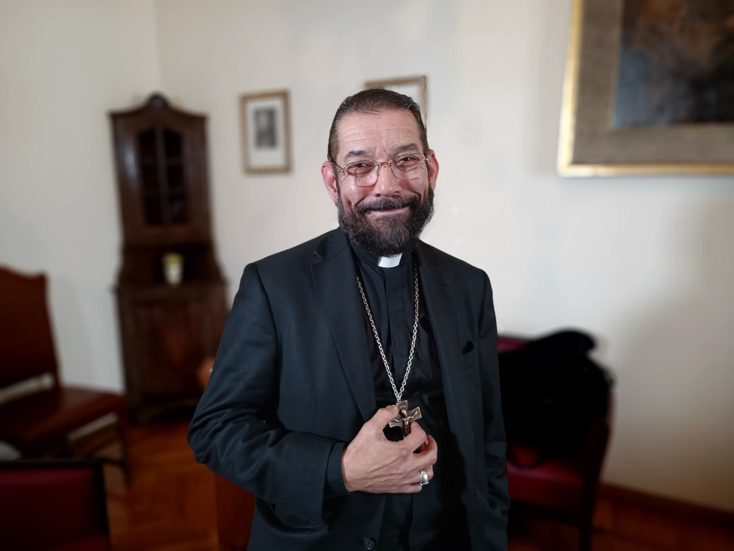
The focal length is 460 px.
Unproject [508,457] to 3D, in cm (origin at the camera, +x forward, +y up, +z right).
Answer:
(206, -81, 63)

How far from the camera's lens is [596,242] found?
2402 millimetres

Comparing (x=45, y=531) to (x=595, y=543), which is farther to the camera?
(x=595, y=543)

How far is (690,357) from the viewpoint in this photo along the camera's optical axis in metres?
2.34

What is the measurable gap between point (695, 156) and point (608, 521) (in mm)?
1876

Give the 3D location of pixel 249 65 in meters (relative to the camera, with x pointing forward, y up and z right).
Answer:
(1.70, 0.77, -0.43)

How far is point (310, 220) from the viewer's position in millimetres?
1078

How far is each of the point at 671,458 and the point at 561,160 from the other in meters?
1.69

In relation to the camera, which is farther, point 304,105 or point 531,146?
point 531,146

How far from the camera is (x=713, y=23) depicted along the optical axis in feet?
6.75

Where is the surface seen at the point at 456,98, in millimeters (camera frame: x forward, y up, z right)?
(2008, 769, 388)

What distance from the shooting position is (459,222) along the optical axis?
127 centimetres

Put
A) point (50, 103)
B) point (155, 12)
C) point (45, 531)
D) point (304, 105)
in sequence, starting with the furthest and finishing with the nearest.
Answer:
point (50, 103)
point (155, 12)
point (45, 531)
point (304, 105)

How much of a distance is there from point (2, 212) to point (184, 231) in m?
1.01

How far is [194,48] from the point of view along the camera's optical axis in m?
2.02

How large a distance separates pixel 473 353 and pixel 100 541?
1.35m

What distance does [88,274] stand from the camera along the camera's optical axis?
319 cm

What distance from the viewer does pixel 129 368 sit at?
3.23 meters

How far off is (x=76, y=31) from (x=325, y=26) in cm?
234

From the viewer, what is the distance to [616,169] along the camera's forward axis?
2.29m

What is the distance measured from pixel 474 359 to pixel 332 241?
0.40 m

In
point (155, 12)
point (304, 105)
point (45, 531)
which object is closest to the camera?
point (304, 105)
